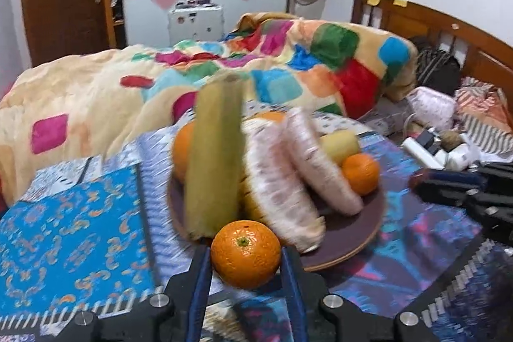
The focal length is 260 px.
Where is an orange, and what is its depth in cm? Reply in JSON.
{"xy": [245, 249], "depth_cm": 11.0}
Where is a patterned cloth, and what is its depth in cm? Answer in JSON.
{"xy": [71, 107], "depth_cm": 42.9}
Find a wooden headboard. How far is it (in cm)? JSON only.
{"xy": [418, 21], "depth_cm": 93.4}
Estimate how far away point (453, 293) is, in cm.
14.8
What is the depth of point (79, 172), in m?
0.34
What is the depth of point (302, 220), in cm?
17.3
